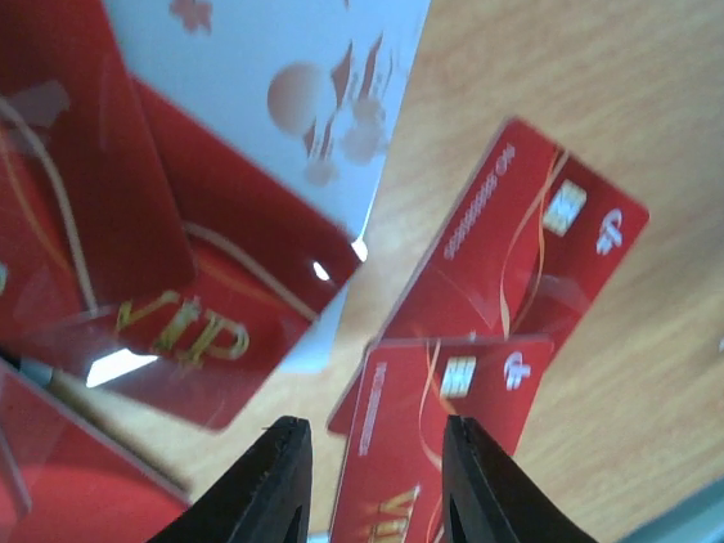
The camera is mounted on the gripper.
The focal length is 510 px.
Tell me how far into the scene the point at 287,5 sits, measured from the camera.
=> About 0.082 metres.
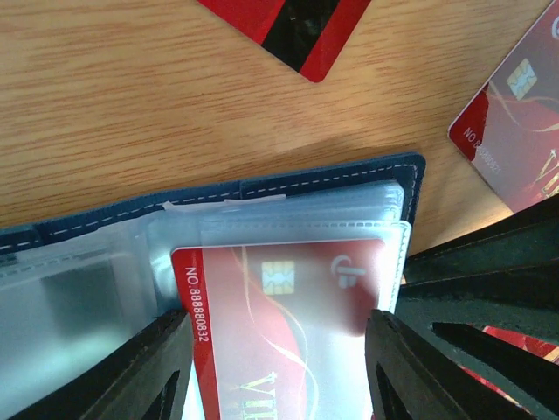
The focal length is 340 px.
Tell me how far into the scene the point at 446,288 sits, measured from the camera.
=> About 0.094 metres.
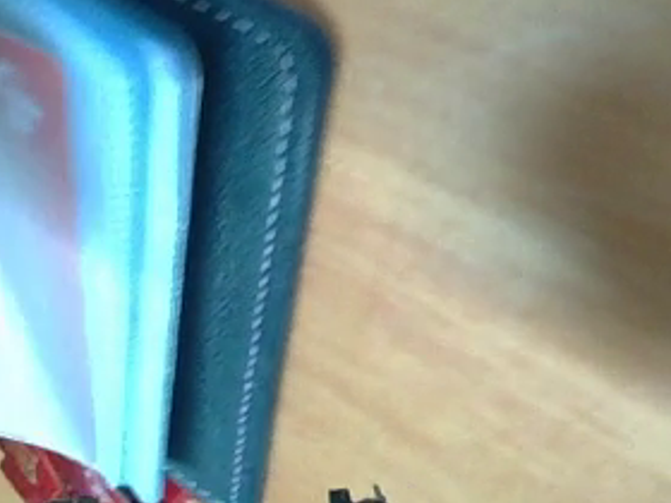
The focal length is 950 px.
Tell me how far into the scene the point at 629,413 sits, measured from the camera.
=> About 0.103 metres.
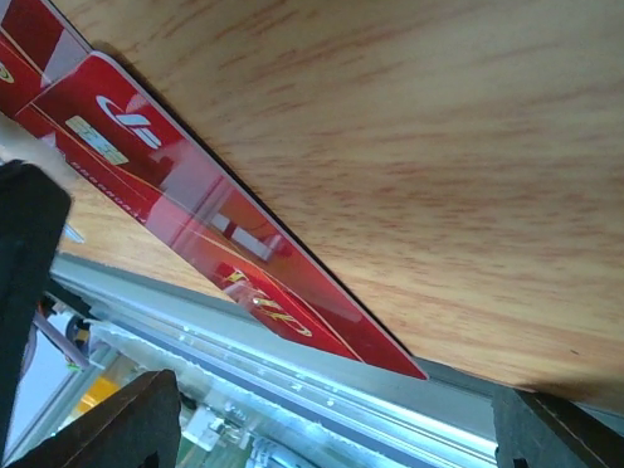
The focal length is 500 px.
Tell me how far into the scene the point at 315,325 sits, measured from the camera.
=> About 0.114 metres.
